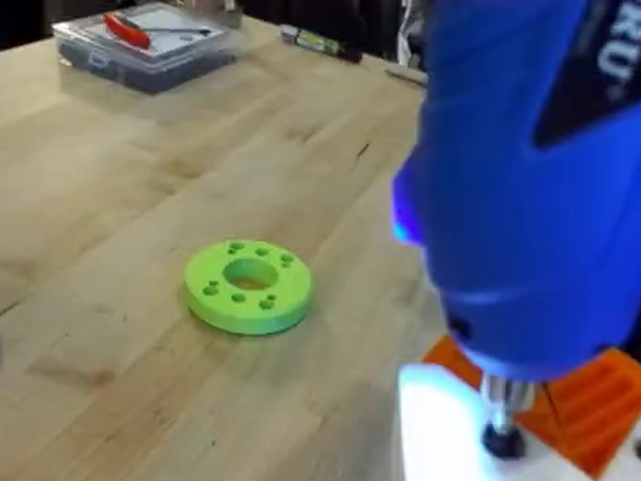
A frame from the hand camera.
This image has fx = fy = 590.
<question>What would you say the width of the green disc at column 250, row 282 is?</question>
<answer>8.4 cm</answer>
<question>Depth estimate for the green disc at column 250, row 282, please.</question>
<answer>43.1 cm</answer>
